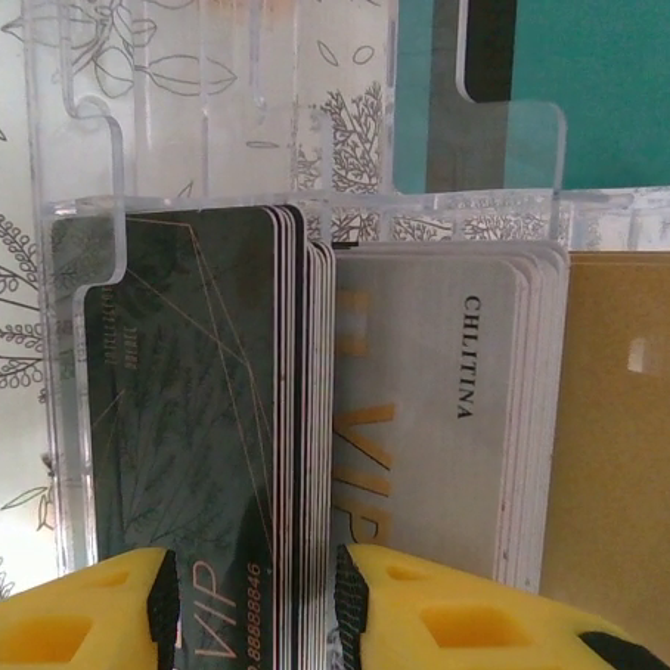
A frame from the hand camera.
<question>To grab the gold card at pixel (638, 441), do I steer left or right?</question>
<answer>right</answer>
